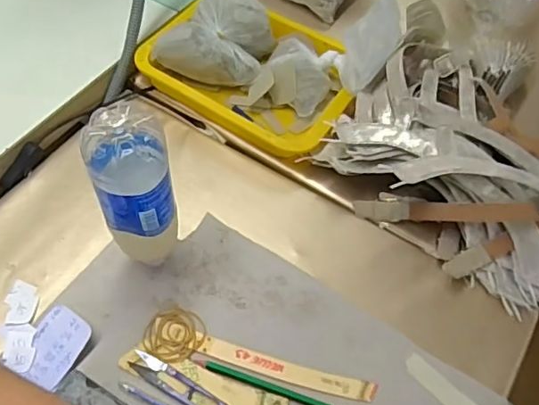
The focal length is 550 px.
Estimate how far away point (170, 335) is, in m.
0.517
